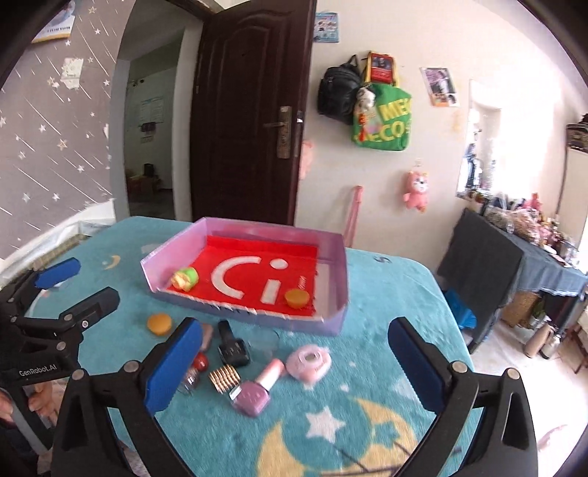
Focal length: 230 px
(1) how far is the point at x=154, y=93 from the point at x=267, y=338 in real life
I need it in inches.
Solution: I get 195.1 in.
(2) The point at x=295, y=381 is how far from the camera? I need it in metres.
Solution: I'd estimate 0.234 m.
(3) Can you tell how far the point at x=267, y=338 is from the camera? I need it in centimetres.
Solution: Estimated at 29.1 cm.
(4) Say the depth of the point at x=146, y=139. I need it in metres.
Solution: Roughly 3.343 m.
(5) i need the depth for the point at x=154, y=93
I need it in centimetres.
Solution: The depth is 288.0 cm.
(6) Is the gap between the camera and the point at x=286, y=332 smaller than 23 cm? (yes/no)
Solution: No
